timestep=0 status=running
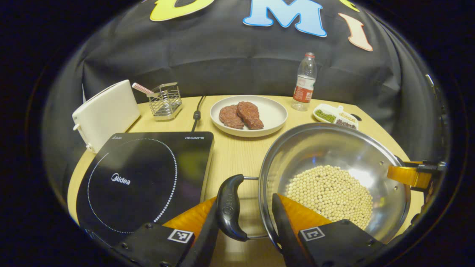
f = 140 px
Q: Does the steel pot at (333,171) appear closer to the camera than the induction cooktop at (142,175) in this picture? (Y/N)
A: N.
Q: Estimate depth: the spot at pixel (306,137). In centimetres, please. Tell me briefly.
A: Somewhere near 21.2 cm.
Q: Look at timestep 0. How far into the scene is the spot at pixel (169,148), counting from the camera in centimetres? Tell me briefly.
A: 20.4 cm from the camera.
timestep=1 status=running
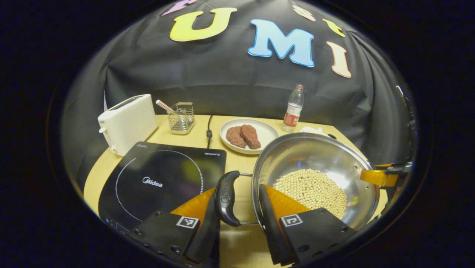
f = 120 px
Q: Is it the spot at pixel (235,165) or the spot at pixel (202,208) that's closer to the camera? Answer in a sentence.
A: The spot at pixel (202,208) sits closer.
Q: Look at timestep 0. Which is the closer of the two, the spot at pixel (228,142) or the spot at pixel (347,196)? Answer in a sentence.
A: The spot at pixel (347,196) is closer.
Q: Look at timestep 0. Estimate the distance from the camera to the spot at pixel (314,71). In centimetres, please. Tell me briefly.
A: Roughly 34.6 cm.
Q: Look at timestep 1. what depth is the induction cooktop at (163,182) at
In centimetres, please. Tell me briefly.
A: 17.5 cm from the camera.
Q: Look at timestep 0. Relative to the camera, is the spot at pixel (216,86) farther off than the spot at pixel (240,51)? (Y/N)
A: Y.
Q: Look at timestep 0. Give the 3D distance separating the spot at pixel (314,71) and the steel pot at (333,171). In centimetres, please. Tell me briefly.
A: Straight line: 34.8 cm.
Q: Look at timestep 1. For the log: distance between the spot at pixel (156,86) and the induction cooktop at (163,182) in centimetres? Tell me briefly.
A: Best guess: 55.3 cm.
